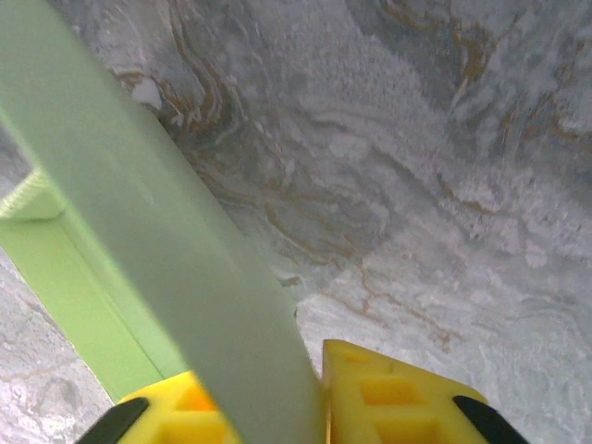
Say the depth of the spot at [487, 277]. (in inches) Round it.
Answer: Roughly 8in from the viewpoint.
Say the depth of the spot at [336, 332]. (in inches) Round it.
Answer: Roughly 9in from the viewpoint.
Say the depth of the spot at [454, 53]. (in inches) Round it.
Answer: Roughly 8in from the viewpoint.
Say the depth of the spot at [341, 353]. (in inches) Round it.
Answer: Roughly 3in from the viewpoint.
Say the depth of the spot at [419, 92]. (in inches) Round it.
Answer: Roughly 8in from the viewpoint.
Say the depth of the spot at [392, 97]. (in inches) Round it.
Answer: Roughly 8in from the viewpoint.
